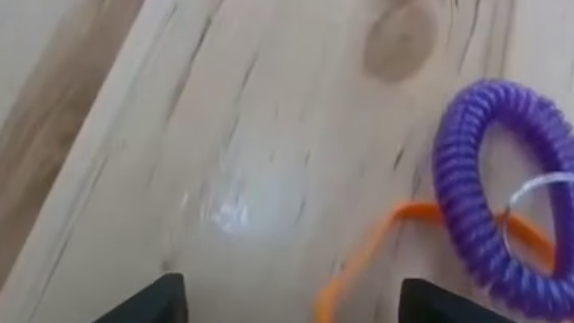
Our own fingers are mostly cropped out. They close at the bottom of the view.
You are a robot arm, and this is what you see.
Which way should I jog the tool to line it up with the purple coil, left or right?
A. right
B. left
A

how much up/down does the arm need to go, in the tool frame, to face the purple coil straight on
Up 5 millimeters.

